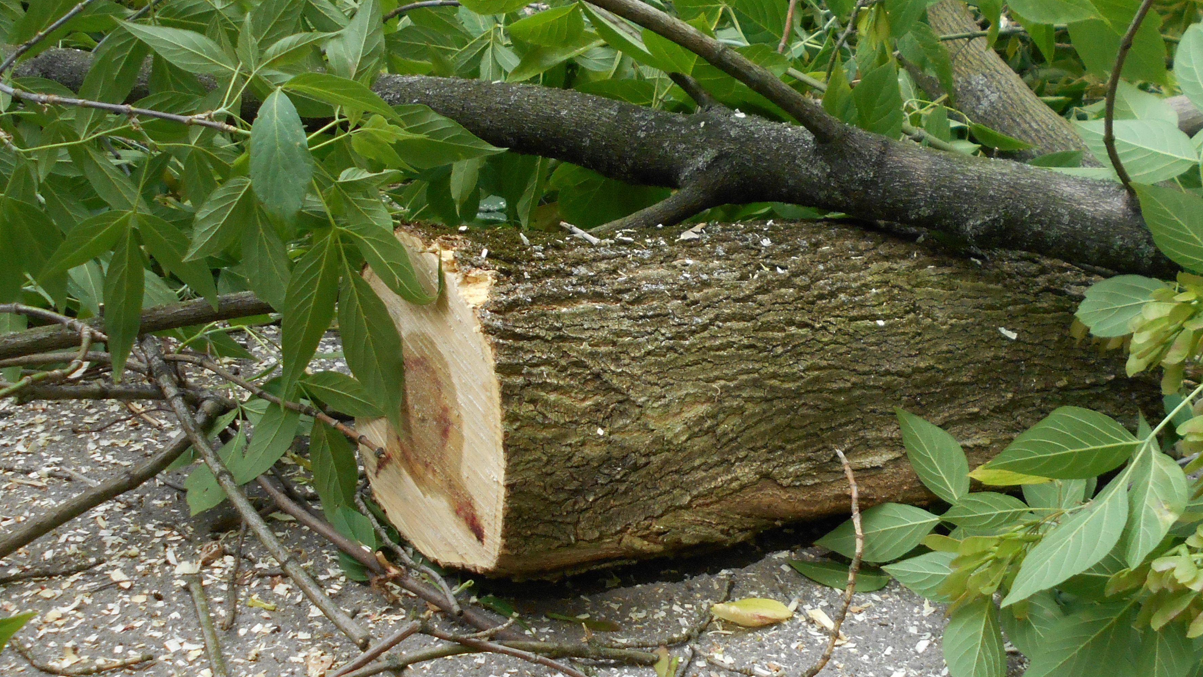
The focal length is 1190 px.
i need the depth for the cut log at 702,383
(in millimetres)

839 millimetres or so.

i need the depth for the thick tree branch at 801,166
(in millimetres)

933 millimetres or so.

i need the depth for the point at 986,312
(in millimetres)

931 millimetres or so.

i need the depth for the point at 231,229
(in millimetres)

696 millimetres or so.

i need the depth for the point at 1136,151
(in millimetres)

774 millimetres or so.

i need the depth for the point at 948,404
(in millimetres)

920 millimetres or so.

